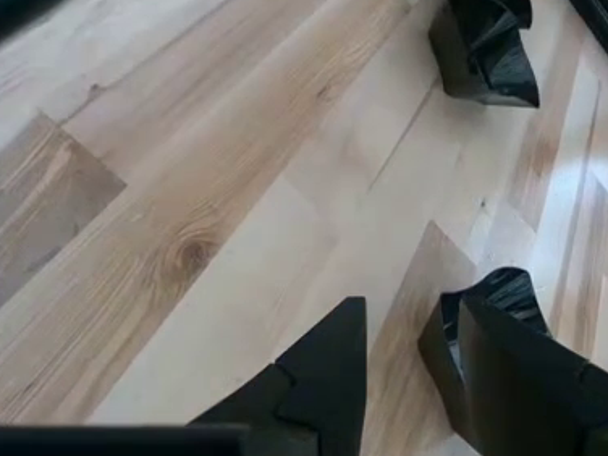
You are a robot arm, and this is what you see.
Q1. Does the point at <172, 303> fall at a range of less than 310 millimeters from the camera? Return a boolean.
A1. true

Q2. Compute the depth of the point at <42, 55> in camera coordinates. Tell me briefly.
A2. Close to 219 millimeters.

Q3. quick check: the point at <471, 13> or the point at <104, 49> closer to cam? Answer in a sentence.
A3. I'd say the point at <104, 49>.

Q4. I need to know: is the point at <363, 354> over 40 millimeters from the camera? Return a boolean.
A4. true

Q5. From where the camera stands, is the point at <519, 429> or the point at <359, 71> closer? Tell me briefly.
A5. Going with the point at <519, 429>.

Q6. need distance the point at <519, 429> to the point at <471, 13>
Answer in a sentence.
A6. That's roughly 359 millimeters.

